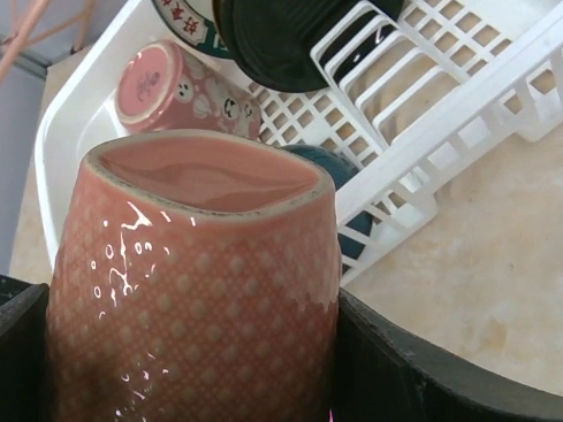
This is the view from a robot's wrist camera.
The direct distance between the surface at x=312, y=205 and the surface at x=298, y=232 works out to 0.007 m.
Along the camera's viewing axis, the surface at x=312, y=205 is 0.100 m out.
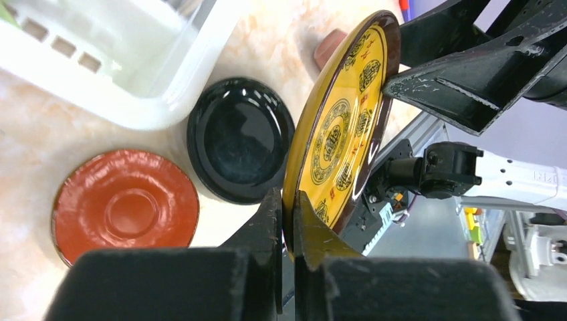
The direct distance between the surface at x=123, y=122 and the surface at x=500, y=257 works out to 1.594 m.
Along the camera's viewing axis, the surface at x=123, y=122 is 0.142 m out.
